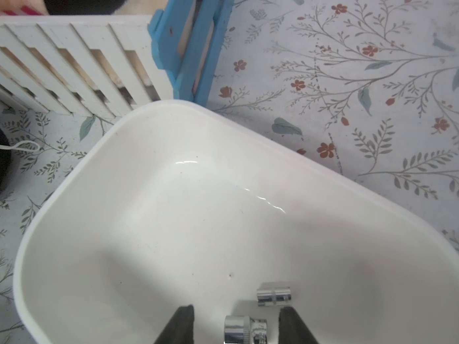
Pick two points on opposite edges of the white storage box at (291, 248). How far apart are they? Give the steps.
Physical size ≈ 25.4 cm
Edge pixels: (19, 248), (453, 248)
Apparent size = 453 - 19 = 434 px
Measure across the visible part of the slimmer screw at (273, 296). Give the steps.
Physical size ≈ 2.6 cm
Edge pixels: (257, 298), (291, 295)
Apparent size = sqrt((291 - 257)^2 + (298 - 295)^2) = 34 px
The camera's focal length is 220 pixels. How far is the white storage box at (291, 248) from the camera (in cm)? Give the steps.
Depth = focal length * physical size / apparent size = 220 * 25.4 / 434 = 12.9 cm
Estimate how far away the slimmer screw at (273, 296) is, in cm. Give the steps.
Depth = focal length * physical size / apparent size = 220 * 2.6 / 34 = 16.8 cm
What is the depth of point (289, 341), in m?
0.077
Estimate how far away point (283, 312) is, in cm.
9.1
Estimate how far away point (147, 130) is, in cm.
18.4
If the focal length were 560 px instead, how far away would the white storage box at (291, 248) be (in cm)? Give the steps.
Depth = focal length * physical size / apparent size = 560 * 25.4 / 434 = 32.8 cm
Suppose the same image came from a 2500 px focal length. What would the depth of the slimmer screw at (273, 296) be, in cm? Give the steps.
Depth = focal length * physical size / apparent size = 2500 * 2.6 / 34 = 191.2 cm
